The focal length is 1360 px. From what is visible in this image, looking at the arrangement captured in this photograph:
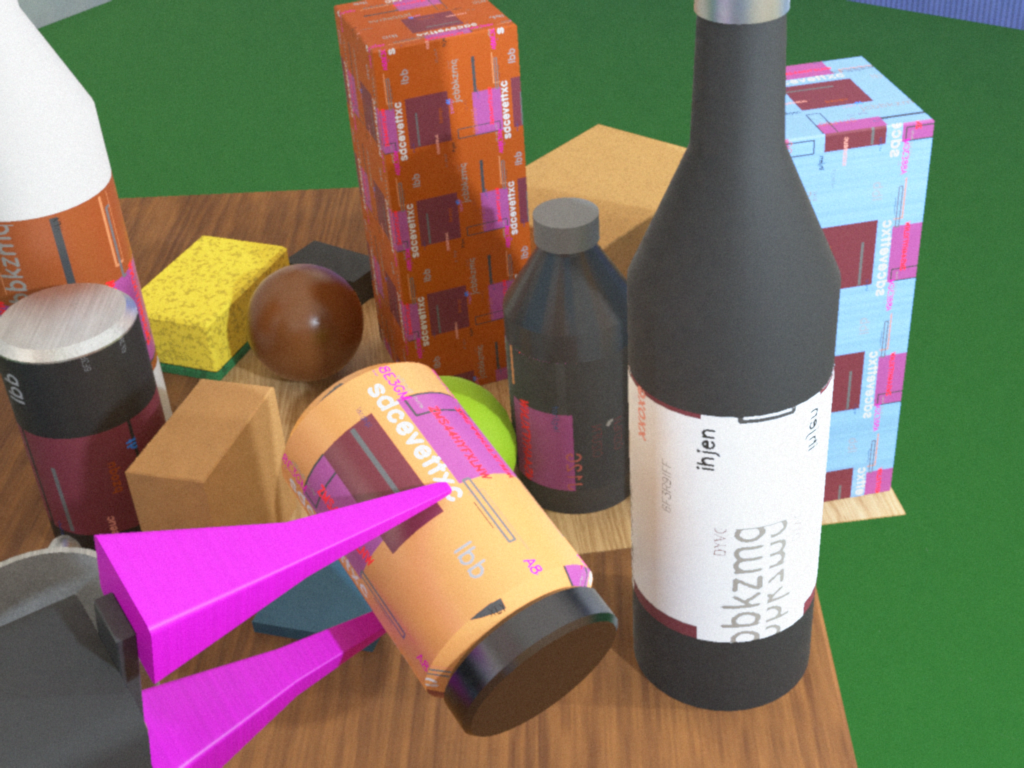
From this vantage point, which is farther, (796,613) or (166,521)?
(166,521)

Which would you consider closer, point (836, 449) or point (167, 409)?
point (836, 449)

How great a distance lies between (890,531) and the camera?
2021mm

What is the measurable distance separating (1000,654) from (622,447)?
1333 mm

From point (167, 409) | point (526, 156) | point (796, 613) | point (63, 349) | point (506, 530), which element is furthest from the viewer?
point (526, 156)

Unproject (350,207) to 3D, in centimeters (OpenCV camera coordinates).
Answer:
(-11.4, -12.5, 96.6)

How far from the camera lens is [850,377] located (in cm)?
62.7

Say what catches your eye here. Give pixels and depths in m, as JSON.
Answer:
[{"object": "can", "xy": [81, 402], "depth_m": 0.612}]

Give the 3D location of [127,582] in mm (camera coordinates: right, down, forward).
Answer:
(-104, 54, 369)

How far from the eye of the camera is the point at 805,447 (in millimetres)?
497

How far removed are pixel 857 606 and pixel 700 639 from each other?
1429 millimetres

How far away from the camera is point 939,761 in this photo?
65.76 inches

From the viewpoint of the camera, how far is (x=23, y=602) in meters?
0.55

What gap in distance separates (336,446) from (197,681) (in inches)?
3.62

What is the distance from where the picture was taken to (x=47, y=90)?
0.63 meters

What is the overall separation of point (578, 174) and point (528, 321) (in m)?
0.28

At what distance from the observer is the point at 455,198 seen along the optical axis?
0.70m

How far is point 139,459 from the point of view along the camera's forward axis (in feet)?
1.99
